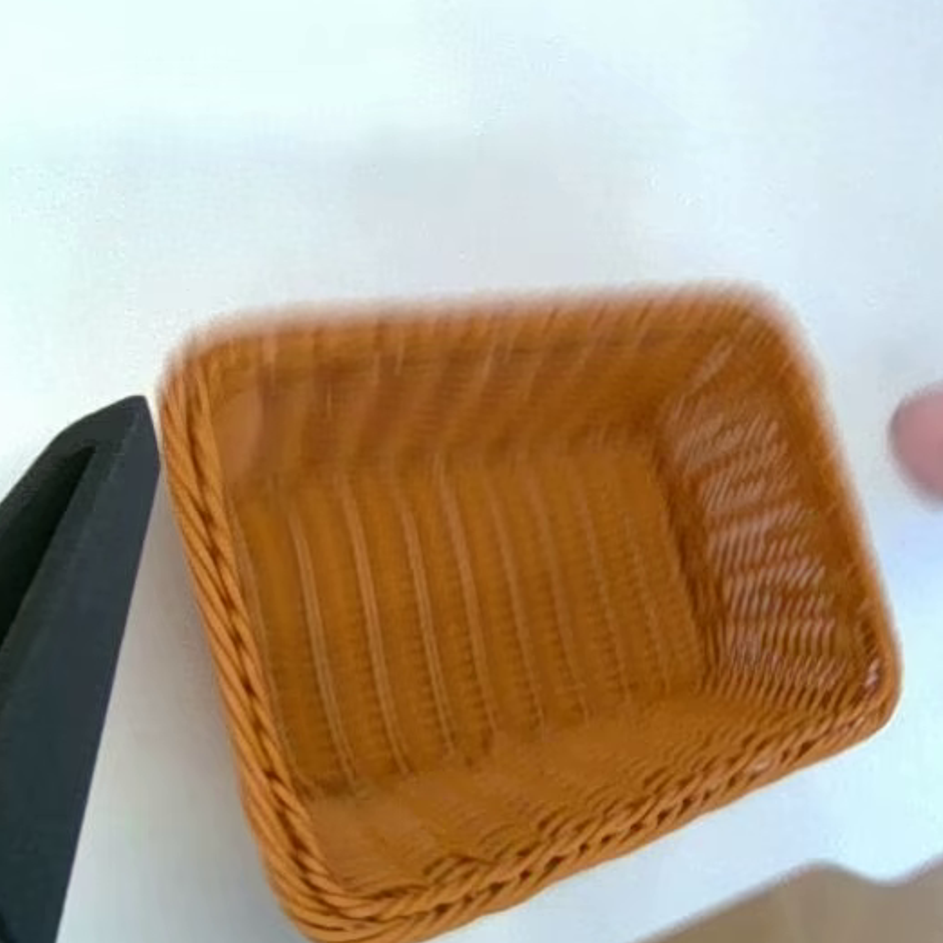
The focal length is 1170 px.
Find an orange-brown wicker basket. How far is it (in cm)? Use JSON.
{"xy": [508, 586], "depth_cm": 50.6}
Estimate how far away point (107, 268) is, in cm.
46.0
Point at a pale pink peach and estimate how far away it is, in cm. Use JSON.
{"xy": [929, 438], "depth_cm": 68.9}
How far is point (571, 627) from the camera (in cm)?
51.8
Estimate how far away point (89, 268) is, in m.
0.456
